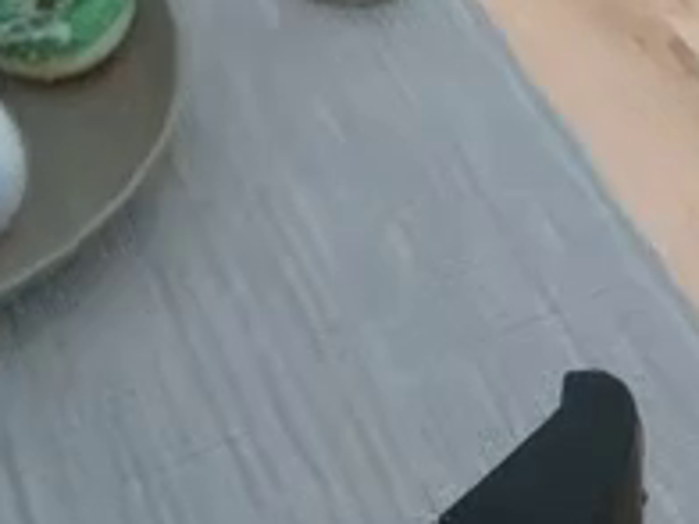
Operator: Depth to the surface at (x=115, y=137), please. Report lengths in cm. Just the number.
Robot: 37
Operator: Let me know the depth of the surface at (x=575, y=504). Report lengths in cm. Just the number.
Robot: 8
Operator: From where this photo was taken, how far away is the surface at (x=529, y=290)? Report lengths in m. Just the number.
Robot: 0.35
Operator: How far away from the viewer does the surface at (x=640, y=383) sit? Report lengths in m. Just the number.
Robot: 0.33
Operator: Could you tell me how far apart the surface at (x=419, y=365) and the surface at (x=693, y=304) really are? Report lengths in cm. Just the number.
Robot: 9
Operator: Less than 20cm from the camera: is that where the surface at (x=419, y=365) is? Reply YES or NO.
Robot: NO
